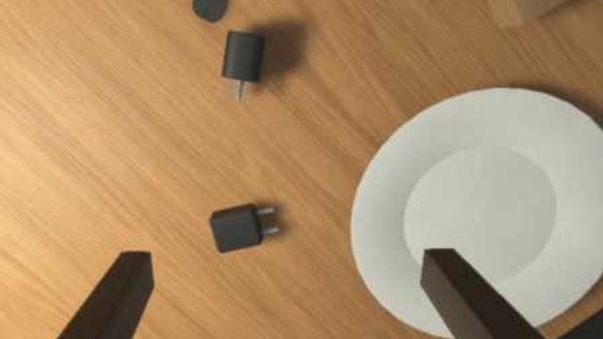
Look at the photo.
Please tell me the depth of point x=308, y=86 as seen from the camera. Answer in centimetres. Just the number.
35.3
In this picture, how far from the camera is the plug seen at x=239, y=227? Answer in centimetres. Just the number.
35.6
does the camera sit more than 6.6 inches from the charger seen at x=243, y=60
Yep
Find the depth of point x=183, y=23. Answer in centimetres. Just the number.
33.4
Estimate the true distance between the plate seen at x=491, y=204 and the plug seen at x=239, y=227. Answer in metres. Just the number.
0.221
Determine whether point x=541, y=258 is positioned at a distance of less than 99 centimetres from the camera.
Yep
